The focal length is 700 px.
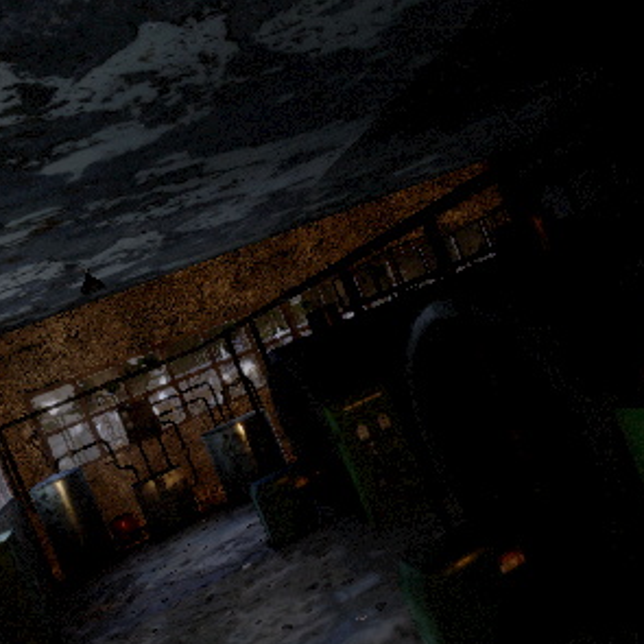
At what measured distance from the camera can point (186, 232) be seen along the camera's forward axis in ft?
51.7

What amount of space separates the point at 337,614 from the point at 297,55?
24.6 feet

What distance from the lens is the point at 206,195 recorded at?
42.8 ft

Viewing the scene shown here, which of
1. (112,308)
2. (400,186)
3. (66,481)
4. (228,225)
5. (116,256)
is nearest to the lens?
(116,256)

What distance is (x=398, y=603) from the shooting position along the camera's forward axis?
9481 millimetres

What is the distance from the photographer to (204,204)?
13.7m

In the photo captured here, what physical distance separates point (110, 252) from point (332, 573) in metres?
7.82

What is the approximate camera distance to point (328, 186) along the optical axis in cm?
1733

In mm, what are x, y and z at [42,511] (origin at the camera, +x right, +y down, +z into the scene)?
(-7272, 4940, 18159)

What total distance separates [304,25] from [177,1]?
1.86 m

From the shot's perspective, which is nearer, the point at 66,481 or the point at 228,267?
the point at 66,481

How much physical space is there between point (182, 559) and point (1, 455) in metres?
6.20

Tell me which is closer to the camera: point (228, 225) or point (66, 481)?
point (228, 225)

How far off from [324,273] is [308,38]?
9.27ft

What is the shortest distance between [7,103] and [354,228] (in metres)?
17.1

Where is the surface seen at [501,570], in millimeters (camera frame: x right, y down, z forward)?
(1785, 2483, 6955)

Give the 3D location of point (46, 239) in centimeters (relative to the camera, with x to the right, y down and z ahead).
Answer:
(-453, -137, 1152)

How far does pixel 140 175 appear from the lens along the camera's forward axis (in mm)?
10201

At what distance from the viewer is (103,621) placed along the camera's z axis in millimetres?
14017

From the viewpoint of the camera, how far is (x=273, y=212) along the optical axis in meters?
17.9

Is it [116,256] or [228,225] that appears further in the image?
[228,225]

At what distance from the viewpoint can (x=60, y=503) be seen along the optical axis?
18.1 m

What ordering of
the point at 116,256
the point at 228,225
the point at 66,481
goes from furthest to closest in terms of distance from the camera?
the point at 66,481 → the point at 228,225 → the point at 116,256
